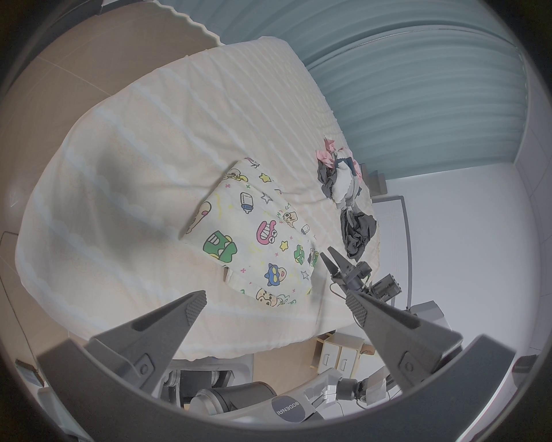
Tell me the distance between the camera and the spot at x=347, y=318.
76.1 centimeters

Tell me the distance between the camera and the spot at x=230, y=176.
23.6 centimeters

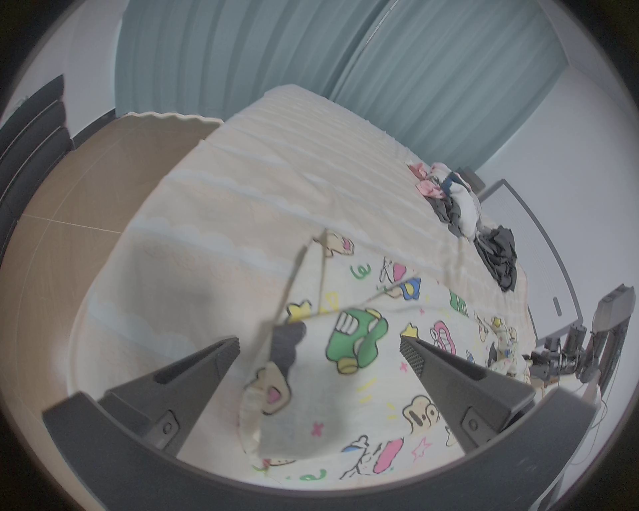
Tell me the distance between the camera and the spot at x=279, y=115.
34.2 centimeters

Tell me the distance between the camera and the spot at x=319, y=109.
53.2 centimeters

